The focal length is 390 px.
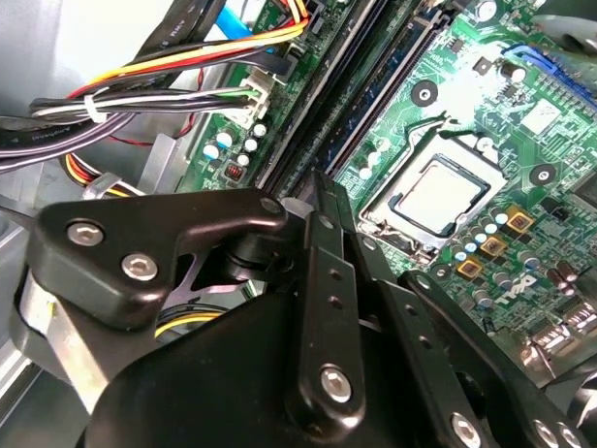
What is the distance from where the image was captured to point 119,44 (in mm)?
188

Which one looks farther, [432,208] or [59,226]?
[432,208]

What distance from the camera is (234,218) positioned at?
10.4 centimetres

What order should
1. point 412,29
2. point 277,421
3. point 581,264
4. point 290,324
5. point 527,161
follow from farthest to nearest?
1. point 581,264
2. point 527,161
3. point 412,29
4. point 290,324
5. point 277,421

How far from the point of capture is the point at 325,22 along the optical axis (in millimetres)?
159

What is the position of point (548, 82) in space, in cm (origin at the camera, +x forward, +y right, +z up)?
(16.8, 11.0, 6.2)

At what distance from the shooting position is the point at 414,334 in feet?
0.283

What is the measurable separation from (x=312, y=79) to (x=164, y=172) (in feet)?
0.319

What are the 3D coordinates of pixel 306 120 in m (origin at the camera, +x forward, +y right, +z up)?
(0.177, 0.004, 0.048)

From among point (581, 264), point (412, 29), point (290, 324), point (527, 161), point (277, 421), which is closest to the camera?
point (277, 421)

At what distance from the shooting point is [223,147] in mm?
193

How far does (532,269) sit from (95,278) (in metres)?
0.228

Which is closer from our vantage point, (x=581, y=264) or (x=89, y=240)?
(x=89, y=240)

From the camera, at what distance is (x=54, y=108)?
5.09 inches

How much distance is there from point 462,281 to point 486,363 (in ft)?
0.465

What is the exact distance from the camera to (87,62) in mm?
195

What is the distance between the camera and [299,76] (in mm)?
173

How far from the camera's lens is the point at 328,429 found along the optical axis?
0.198ft

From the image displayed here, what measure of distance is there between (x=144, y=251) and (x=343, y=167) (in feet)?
0.438

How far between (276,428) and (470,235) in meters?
0.177

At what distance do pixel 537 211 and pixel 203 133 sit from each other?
0.592 feet

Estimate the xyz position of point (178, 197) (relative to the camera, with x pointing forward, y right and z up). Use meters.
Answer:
(0.099, -0.031, 0.007)
